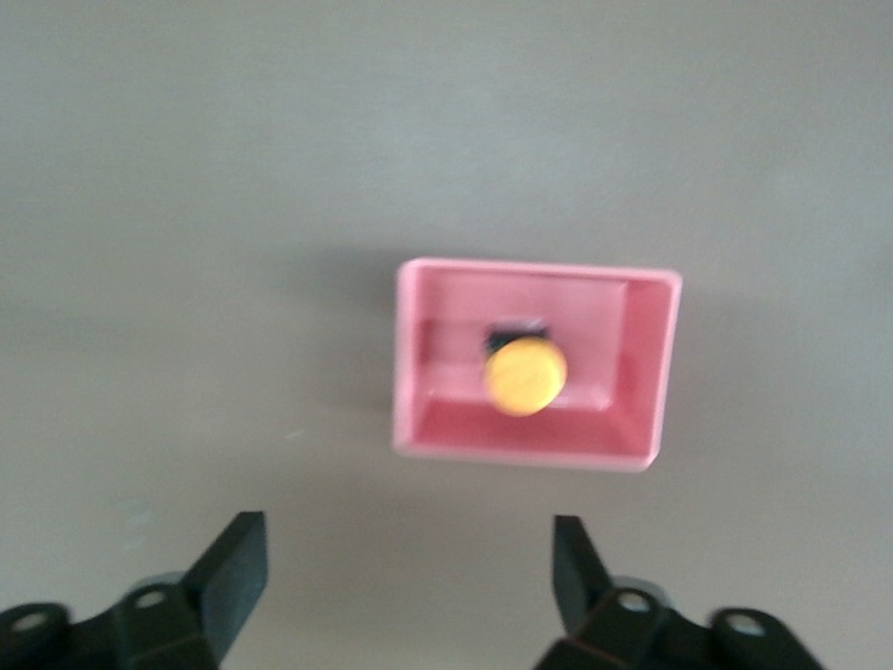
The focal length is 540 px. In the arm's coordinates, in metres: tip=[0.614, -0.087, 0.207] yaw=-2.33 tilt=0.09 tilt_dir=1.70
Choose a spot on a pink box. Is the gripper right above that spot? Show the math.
Pink box: at (523, 454)
Where the gripper would land: (449, 367)
Error right in the image ~ 0.046 m
Error up in the image ~ -0.036 m
Image right, in the arm's axes = (cos(yaw), sin(yaw)) = (cos(-2.33), sin(-2.33)) = (-0.688, -0.725)
Image up, in the arm's axes = (-sin(yaw), cos(yaw)) = (0.725, -0.688)
Move = error right * image right + error up * image up = 0.046 * (-0.688, -0.725) + (-0.036) * (0.725, -0.688) = (-0.058, -0.009) m
Goal = tip + move = (0.614, -0.087) + (-0.058, -0.009) = (0.556, -0.096) m
Distance to move = sqrt((-0.058)**2 + (-0.009)**2) = 0.059 m
Lined up (within 0.02 m)? 0.059 >= 0.02, so no
